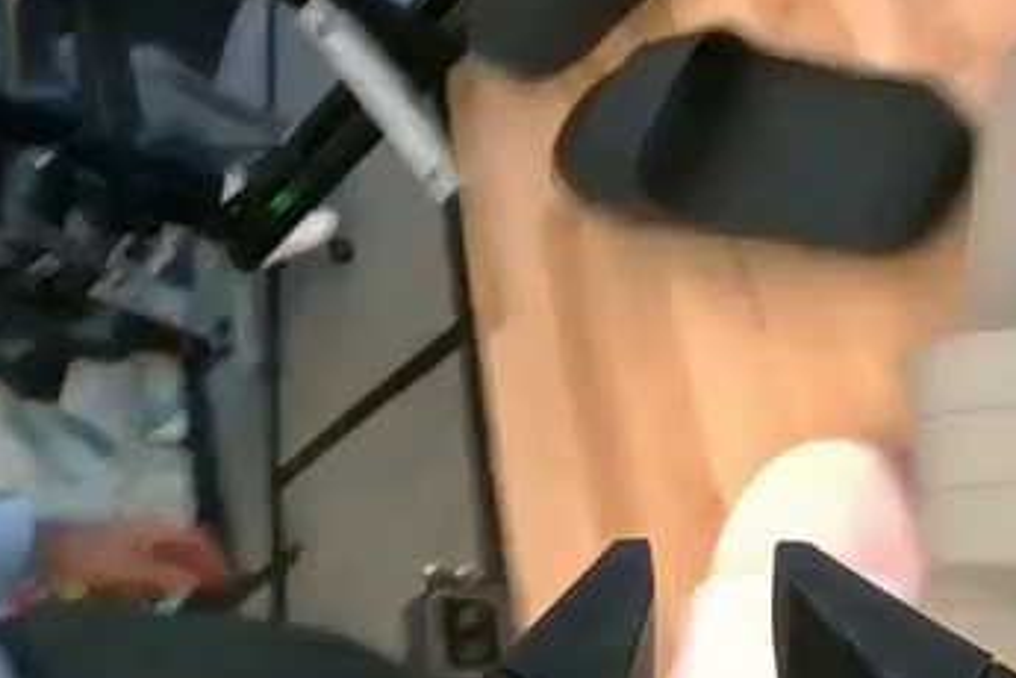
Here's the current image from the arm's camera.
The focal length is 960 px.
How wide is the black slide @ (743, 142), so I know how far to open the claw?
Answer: 8.3 centimetres.
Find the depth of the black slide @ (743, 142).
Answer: 43.9 centimetres.
